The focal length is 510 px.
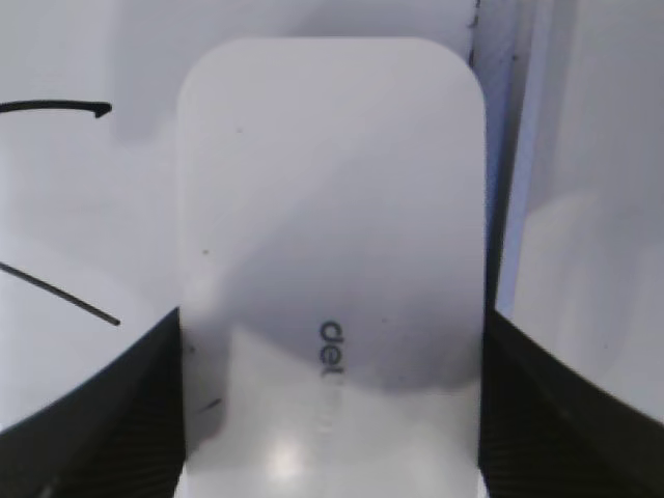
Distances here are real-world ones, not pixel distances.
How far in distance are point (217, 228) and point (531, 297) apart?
95 millimetres

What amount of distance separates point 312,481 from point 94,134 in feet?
0.326

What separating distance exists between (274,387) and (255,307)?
1.6 cm

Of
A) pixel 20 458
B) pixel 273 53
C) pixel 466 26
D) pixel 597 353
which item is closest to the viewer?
pixel 20 458

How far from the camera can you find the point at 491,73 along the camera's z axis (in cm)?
12.7

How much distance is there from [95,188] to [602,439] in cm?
12.6

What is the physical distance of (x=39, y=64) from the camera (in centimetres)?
12.9

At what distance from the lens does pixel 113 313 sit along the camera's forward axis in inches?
5.63

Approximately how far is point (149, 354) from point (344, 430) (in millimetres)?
41

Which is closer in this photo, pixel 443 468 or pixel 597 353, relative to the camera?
pixel 443 468

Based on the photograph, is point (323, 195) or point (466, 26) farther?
point (466, 26)

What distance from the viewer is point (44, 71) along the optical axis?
0.129 meters

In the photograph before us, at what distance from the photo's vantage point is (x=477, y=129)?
0.322 feet

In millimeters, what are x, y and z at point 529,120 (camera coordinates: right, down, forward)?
(51, -29, 134)

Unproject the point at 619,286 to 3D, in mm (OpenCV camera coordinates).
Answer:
(82, 16, 147)

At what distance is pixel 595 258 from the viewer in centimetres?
14.5

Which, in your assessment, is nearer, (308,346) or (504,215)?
(308,346)

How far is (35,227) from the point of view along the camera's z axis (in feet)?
0.452

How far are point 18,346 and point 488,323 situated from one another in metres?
0.128

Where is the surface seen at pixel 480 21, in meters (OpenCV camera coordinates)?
(0.036, -0.051, 0.125)

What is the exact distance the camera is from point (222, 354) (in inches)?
3.98

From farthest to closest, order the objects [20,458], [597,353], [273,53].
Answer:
1. [597,353]
2. [273,53]
3. [20,458]

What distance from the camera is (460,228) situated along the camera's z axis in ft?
0.326
